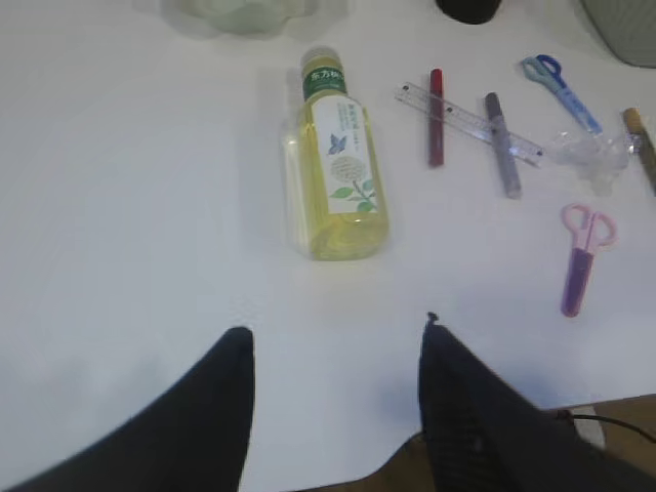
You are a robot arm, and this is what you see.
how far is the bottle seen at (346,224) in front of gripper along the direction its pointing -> About 24.7 cm, forward only.
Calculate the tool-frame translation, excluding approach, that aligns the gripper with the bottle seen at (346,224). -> Move 1.0 cm to the right and 5.8 cm down.
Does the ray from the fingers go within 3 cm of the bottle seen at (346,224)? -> No.
